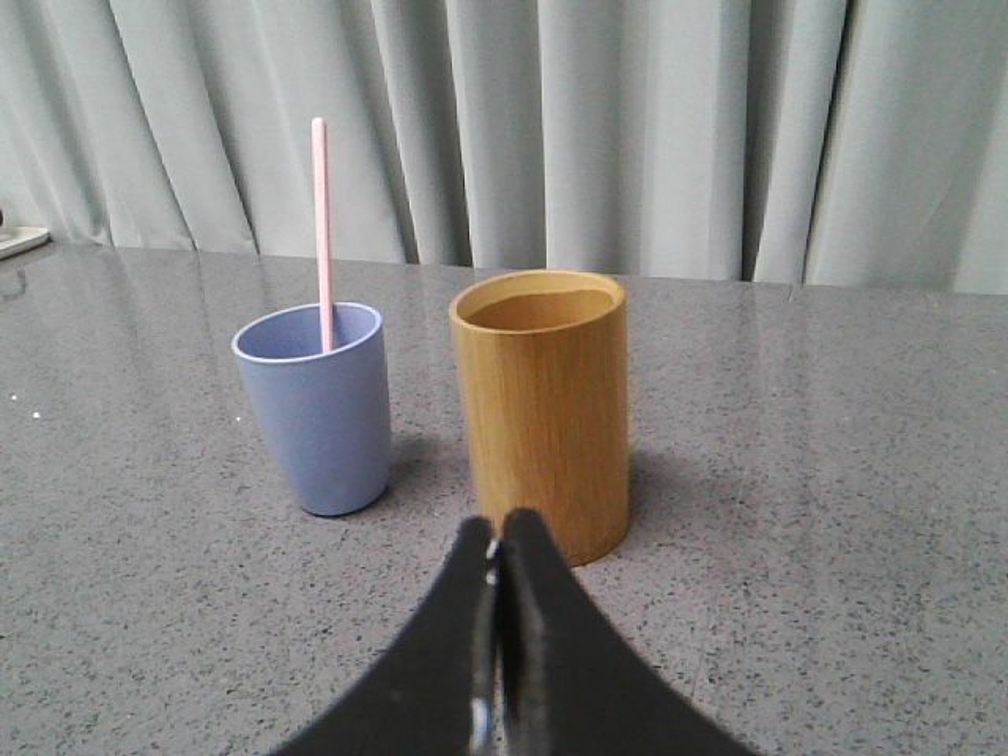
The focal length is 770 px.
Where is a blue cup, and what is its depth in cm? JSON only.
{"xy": [320, 405], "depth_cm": 39.4}
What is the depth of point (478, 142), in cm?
76.3
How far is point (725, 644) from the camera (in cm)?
33.1
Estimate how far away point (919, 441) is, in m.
0.45
